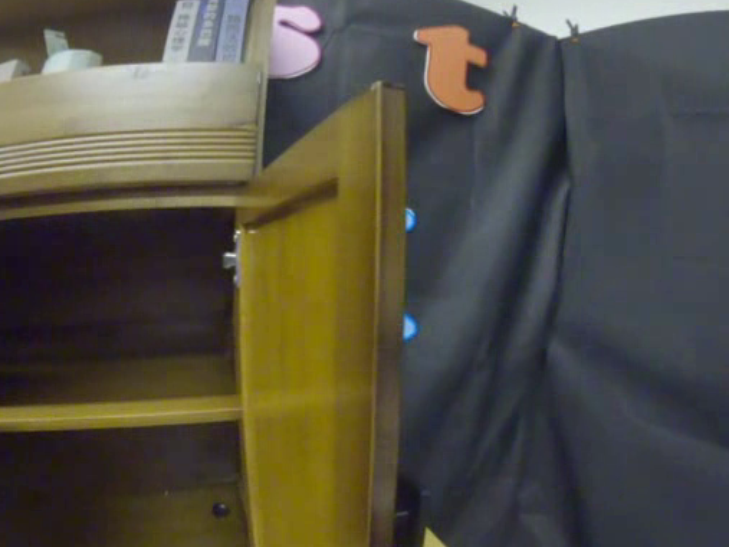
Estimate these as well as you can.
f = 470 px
Q: What's the depth of the black cloth wall seen at (723, 344) in this frame? Write numbers in words.
A: Twenty-two inches.
Q: Estimate how far from the lens point (355, 107) is. Write numbers in words.
A: Five inches.
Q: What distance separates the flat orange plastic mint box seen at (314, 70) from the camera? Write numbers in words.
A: Not in the image.
